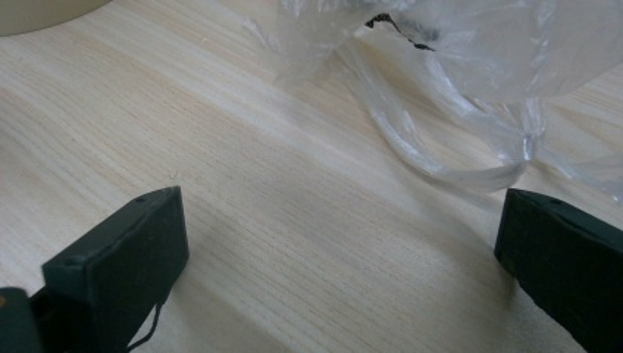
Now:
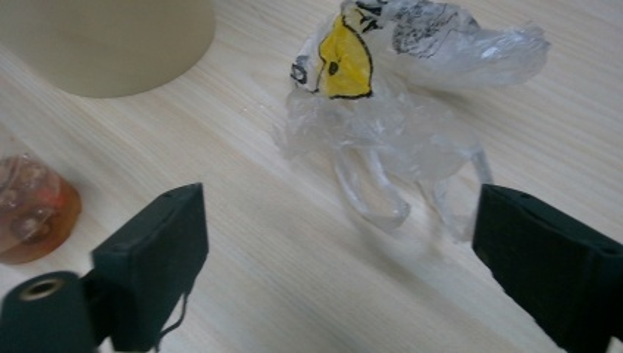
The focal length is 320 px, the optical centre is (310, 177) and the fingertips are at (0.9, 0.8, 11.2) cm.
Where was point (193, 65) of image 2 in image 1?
out of view
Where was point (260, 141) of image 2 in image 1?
[232, 80]
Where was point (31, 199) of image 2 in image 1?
out of view
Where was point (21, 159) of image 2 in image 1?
out of view
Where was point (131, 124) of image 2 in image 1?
[30, 70]
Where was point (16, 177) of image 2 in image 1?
out of view
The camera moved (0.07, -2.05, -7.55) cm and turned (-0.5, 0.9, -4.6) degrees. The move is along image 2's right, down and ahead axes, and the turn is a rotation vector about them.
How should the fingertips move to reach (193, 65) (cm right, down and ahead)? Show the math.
Same point in image 1: out of view, so can't triangulate
Estimated depth ≈ 22.9 cm
Right of the camera = (x - centre x) × depth / focal length = (193 - 310) × 22.9 / 320 = -8.4 cm
Down from the camera = (y - centre y) × depth / focal length = (65 - 177) × 22.9 / 320 = -8.0 cm
From the fingertips = (right, down, depth) - fingertips = (-8.4, -8.0, 22.9) - (0.9, 0.8, 11.2) = (-9.3, -8.8, 11.7) cm
Would closing now pinch that exact spot? no
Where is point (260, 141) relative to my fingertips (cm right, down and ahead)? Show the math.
Same point in image 1: (232, 80)
Lens distortion: small
Corrected for the turn = (232, 80) rotated by (0.5, -0.9, 4.6) degrees = (235, 70)
Disparity in y = 70 - 141 = -71 px
Pixels from centre = 70 - 177 = -107 px
Depth = (focal length × move down - pixels from centre × move ahead) / disparity = (320 × (-2.05) - (-107) × (-7.55)) / (-71) = (-656 - 807.85) / (-71) = -1463.85 / (-71) = 20.6 cm
Right of the camera = (x - centre x) × depth / focal length = (260 - 310) × 20.6 / 320 = -3.2 cm
Down from the camera = (y - centre y) × depth / focal length = (141 - 177) × 20.6 / 320 = -2.3 cm
From the fingertips = (right, down, depth) - fingertips = (-3.2, -2.3, 20.6) - (0.9, 0.8, 11.2) = (-4.1, -3.1, 9.4) cm
Would closing now pinch that exact spot? no
